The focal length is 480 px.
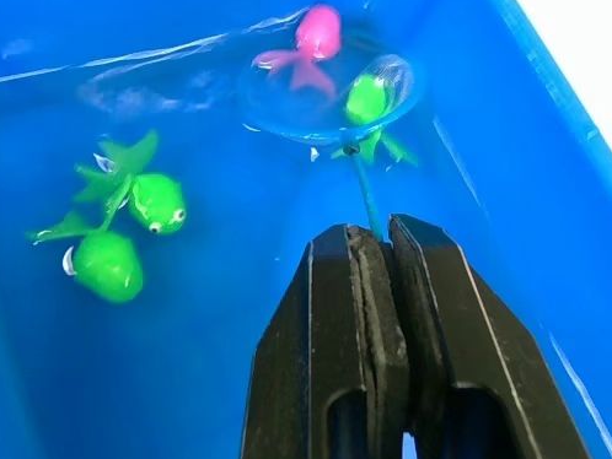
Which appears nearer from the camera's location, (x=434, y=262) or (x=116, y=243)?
(x=434, y=262)

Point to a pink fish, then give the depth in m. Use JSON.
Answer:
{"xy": [309, 38], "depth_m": 0.185}

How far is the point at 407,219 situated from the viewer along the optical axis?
0.08 metres

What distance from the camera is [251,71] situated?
0.19 meters

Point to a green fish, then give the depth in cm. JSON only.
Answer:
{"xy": [366, 102], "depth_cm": 17.7}

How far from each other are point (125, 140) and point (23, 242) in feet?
0.15

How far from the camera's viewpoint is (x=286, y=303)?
68 millimetres

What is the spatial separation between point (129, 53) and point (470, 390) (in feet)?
0.55

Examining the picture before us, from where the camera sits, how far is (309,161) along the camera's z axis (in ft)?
0.60

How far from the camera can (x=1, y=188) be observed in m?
0.16

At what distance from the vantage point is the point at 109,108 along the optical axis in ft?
0.58

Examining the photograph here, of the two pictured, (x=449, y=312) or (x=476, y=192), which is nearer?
(x=449, y=312)

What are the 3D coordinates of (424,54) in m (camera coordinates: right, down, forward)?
(0.048, -0.071, 0.188)

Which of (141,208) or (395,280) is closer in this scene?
(395,280)

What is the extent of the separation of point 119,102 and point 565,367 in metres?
0.19

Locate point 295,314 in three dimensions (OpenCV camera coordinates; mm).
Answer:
(-1, 11, 65)

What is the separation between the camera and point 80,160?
169mm

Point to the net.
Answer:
[328, 102]

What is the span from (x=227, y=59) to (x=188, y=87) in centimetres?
2.0

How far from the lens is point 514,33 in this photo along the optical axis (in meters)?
0.15
